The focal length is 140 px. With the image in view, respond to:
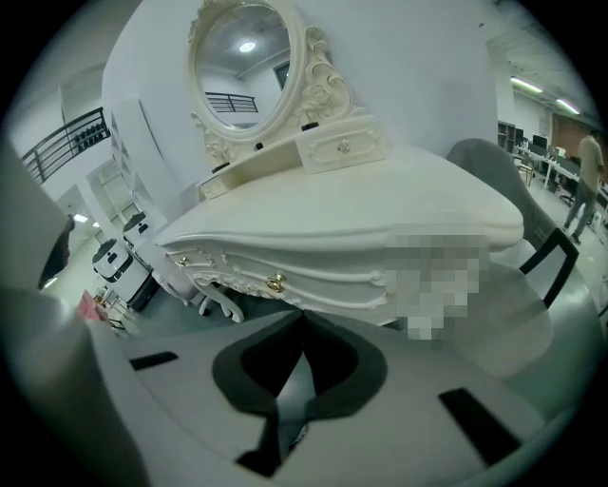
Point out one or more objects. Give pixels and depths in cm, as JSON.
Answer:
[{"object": "small drawer", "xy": [341, 145], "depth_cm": 22.6}]

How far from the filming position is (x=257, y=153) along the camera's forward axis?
0.396m

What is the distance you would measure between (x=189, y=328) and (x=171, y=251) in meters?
1.074

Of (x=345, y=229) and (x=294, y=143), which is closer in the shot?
(x=345, y=229)

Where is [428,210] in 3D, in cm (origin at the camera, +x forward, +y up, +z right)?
(9.1, 2.5, 10.1)

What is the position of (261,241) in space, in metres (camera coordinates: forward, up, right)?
(0.150, 0.001, -0.044)

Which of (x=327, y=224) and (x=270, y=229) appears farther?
(x=270, y=229)

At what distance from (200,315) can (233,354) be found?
1.466 meters

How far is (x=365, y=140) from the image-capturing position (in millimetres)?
215

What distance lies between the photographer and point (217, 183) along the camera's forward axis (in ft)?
1.709

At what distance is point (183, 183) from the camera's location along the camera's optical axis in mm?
857

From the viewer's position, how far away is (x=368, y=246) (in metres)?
0.106

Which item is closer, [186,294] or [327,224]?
[327,224]

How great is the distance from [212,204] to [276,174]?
251 mm

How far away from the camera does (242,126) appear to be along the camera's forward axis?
46.6cm

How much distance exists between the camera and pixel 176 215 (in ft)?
3.254

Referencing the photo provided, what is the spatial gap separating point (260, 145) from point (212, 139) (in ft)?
1.096

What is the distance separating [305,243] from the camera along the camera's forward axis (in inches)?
4.93
